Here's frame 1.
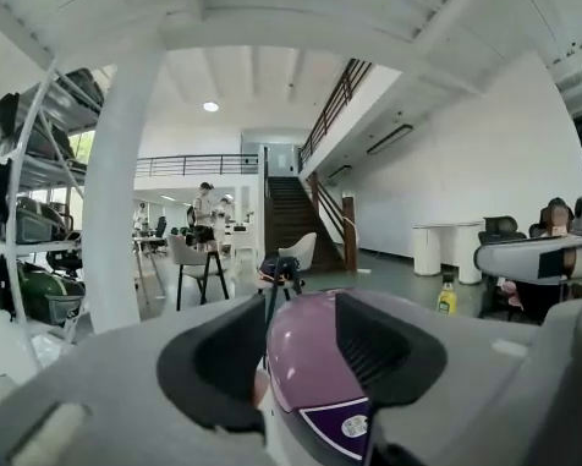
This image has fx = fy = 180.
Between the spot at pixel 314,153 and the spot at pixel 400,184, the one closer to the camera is the spot at pixel 400,184.
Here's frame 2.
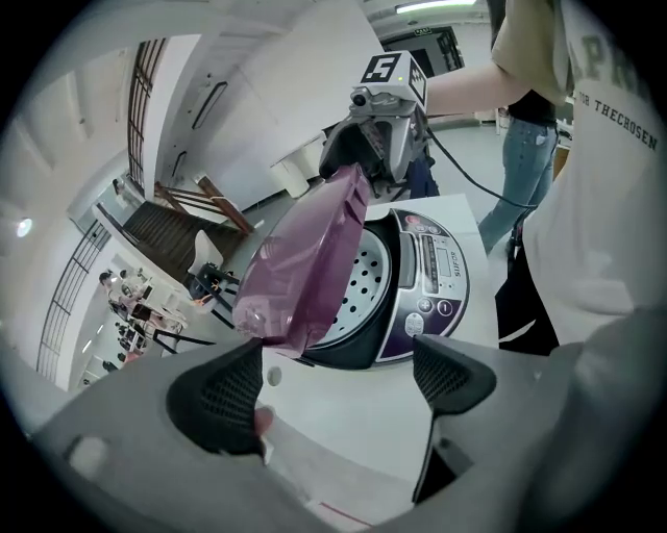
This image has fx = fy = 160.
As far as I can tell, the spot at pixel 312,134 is 7.1 feet from the camera.
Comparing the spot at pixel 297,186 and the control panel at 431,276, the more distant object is the spot at pixel 297,186.
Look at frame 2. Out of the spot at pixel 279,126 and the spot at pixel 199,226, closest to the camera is the spot at pixel 279,126.
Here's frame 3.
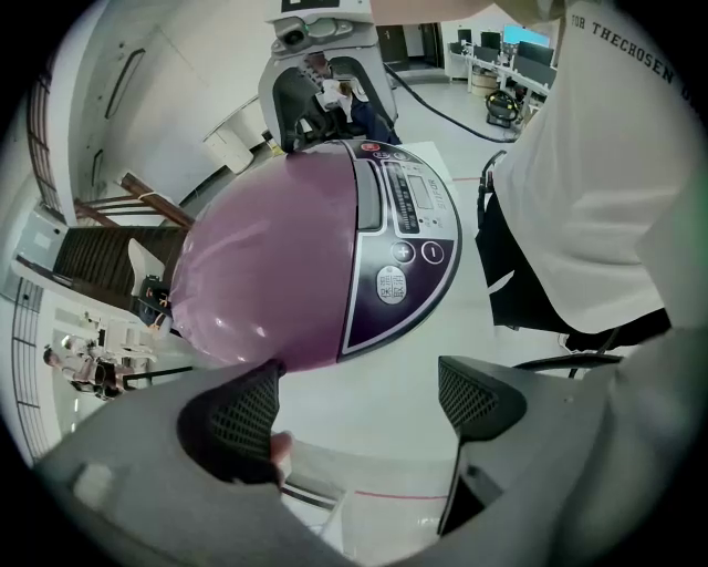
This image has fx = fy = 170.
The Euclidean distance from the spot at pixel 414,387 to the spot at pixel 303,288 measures 0.9 feet.
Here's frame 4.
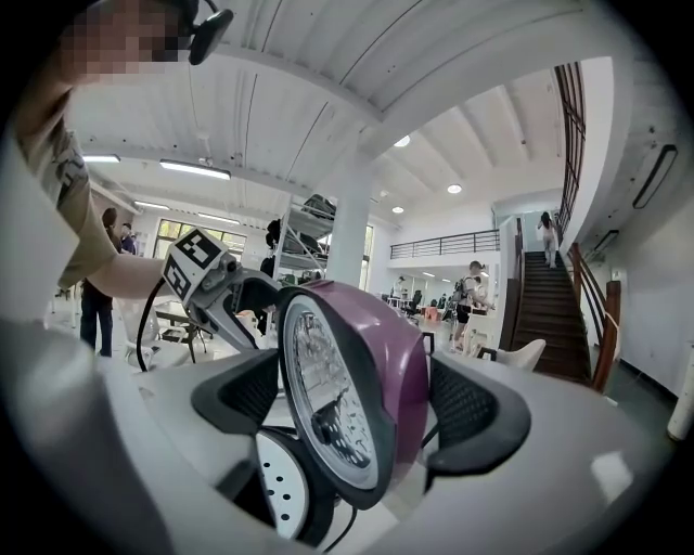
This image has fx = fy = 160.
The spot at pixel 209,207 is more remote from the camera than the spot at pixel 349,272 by 6.2 feet.
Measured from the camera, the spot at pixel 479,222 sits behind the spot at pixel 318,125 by 12.0 feet.
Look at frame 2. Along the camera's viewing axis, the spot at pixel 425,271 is 0.5 feet out.
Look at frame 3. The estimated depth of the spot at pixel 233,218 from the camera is 0.4 feet.
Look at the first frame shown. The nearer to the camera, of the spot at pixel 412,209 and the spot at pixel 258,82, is the spot at pixel 412,209.
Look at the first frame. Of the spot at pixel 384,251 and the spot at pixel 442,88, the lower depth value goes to the spot at pixel 442,88.
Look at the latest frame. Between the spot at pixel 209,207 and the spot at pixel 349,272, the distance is 14.7 feet.
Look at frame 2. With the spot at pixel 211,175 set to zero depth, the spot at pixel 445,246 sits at -10.3 feet.
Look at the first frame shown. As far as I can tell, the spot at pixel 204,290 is 5.1 feet from the camera.
